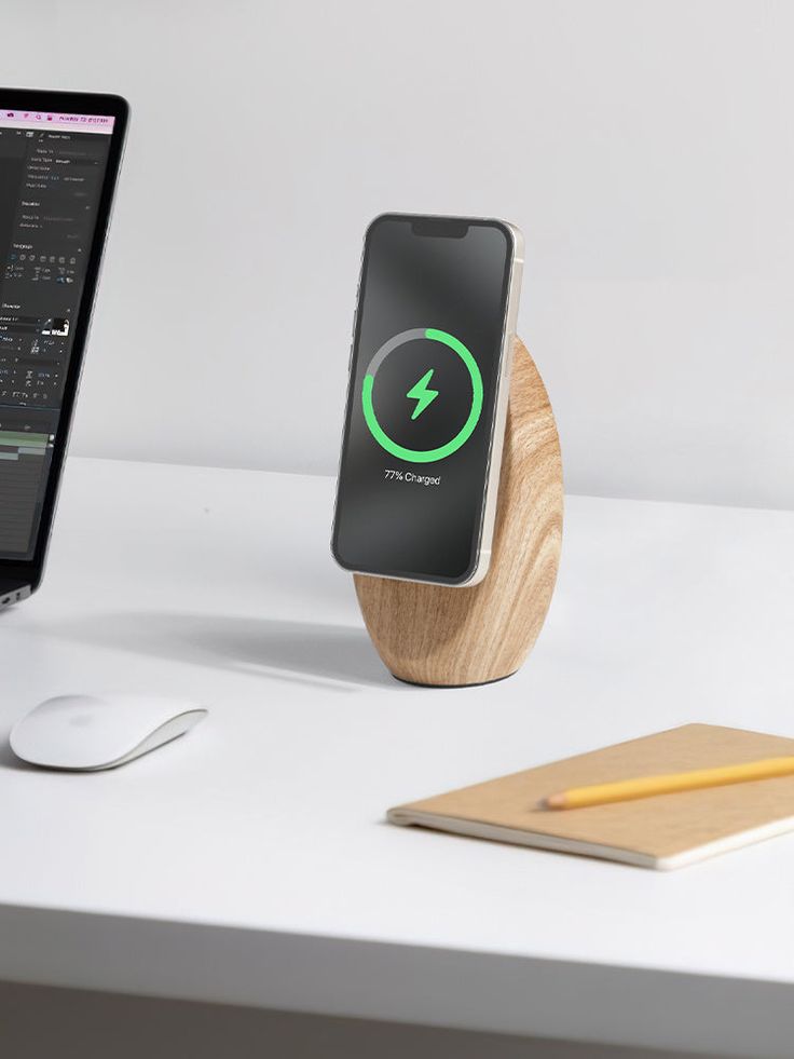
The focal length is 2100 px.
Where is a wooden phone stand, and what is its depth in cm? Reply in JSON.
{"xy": [511, 574], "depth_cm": 90.6}
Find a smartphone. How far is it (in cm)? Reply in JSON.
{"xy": [428, 398], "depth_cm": 90.2}
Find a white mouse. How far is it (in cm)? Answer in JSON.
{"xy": [100, 729], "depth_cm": 78.1}
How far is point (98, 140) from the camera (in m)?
1.06
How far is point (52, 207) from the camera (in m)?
1.06
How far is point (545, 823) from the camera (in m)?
0.72
